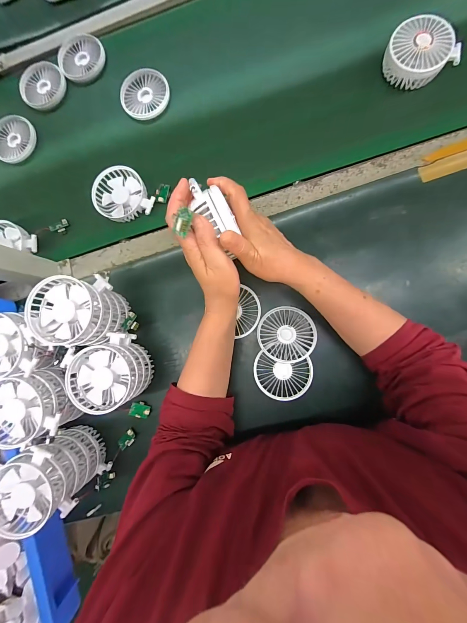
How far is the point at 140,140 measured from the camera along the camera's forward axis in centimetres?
51.0

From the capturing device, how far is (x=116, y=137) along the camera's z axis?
507 millimetres

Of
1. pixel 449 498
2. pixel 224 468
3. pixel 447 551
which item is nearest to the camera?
pixel 447 551

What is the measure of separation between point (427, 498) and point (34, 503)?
1.503ft

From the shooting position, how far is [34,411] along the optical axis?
0.38 metres

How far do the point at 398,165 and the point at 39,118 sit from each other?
647 mm

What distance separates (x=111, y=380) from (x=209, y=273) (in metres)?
0.21

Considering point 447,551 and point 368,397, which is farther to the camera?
point 368,397

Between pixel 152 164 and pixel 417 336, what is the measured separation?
0.53 meters

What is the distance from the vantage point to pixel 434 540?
0.18 m

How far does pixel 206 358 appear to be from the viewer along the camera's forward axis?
35.6 centimetres

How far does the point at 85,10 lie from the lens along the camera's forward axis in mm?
528

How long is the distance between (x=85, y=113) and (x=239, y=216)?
1.427 ft

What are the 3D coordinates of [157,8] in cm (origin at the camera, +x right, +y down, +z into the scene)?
(-14.1, -55.7, 50.4)

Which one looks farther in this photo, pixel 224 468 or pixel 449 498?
pixel 224 468

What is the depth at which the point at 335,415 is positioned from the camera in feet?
1.40

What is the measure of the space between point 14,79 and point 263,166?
1.659ft

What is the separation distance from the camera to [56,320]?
366mm

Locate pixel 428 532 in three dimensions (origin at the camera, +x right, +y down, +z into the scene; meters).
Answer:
(0.129, 0.146, 0.181)

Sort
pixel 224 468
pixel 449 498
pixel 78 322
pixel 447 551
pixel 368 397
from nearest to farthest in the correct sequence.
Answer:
pixel 447 551
pixel 449 498
pixel 224 468
pixel 78 322
pixel 368 397

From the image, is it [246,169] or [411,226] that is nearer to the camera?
[411,226]

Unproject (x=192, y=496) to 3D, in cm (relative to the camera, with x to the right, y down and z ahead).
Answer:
(-3.9, 17.7, 26.3)

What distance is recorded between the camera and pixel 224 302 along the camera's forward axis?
1.077ft
